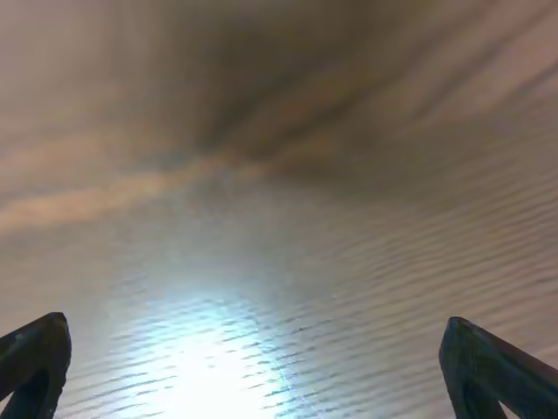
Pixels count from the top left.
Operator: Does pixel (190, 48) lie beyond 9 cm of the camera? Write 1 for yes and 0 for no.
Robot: 1
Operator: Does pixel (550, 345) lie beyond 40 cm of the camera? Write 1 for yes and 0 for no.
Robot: 0
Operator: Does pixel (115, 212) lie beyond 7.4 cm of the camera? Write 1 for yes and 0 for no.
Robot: 1
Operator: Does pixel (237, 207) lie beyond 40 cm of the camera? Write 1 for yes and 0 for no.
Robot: 0
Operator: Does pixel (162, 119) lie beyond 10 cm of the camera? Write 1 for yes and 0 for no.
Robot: 1
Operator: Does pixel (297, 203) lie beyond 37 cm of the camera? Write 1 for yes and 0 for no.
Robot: 0
